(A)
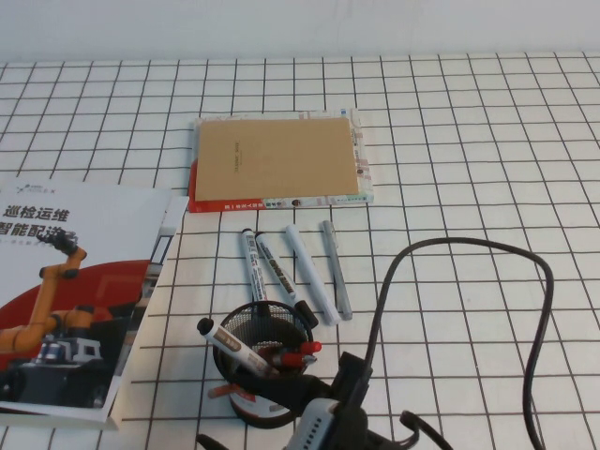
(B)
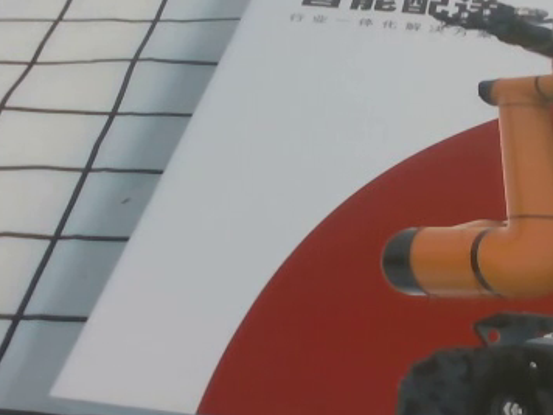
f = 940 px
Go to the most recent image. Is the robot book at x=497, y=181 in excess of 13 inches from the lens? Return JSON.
{"estimate": false}
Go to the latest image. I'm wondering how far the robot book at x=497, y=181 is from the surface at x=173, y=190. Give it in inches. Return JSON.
{"estimate_in": 3.6}
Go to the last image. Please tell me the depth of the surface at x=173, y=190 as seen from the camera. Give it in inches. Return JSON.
{"estimate_in": 10.6}
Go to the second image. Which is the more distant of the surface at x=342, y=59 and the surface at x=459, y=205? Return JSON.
{"estimate": "surface at x=342, y=59"}
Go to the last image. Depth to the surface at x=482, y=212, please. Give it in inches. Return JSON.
{"estimate_in": 9.8}
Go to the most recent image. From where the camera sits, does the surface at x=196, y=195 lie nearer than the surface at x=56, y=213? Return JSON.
{"estimate": true}
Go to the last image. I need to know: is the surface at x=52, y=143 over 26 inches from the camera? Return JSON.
{"estimate": false}
